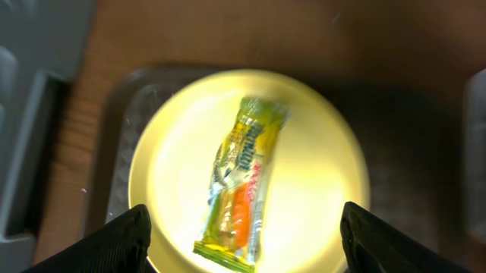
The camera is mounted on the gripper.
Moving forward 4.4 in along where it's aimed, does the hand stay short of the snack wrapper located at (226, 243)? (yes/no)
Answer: No
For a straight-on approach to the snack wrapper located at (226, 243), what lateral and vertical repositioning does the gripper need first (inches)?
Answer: 0.5 in left, then 3.6 in down
